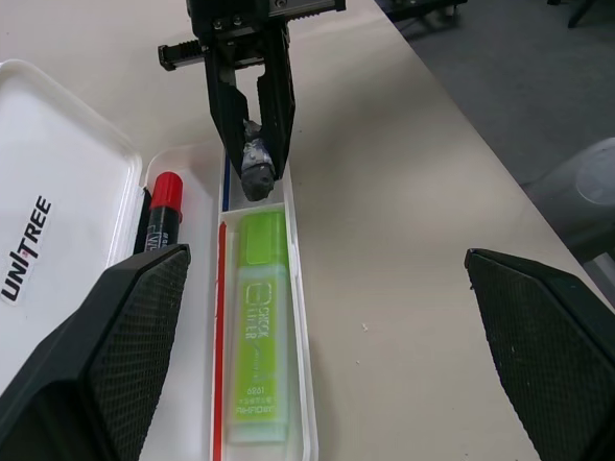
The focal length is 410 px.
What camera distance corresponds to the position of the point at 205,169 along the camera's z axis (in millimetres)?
251

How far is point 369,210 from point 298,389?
0.319 ft

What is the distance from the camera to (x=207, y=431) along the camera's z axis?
0.519 ft

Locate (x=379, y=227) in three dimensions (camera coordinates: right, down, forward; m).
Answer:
(0.036, -0.001, 0.207)

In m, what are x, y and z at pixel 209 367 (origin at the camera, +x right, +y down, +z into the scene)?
(-0.042, 0.058, 0.173)

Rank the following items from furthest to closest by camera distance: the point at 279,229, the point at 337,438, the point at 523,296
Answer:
1. the point at 279,229
2. the point at 337,438
3. the point at 523,296

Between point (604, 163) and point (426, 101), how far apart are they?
20.5 cm

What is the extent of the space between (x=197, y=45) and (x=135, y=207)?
9.2 centimetres

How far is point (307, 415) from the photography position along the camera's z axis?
153 millimetres

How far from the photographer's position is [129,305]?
0.07 metres

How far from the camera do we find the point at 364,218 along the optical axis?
0.21 m

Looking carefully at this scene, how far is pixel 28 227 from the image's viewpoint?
16.0 centimetres

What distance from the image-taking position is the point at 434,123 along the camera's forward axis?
0.25 m

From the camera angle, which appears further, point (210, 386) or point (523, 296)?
point (210, 386)

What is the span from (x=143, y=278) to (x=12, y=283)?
101 millimetres

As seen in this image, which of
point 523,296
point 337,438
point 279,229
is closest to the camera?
point 523,296

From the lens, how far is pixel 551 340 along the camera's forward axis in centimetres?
7.0

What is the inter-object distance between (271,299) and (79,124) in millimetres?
133

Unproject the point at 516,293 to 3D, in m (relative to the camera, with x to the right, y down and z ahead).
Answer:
(0.041, 0.012, 0.081)

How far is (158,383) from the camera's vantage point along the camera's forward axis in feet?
0.26

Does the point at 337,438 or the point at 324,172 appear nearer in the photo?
the point at 337,438

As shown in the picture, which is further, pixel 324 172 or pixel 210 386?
pixel 324 172

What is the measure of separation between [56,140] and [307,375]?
0.16m
